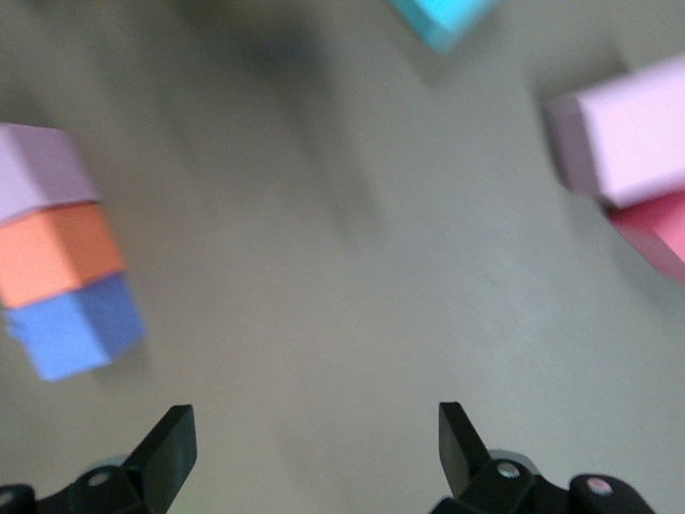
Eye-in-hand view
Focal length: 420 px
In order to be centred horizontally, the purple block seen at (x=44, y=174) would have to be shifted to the right.
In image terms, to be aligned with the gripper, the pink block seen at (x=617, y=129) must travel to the left.
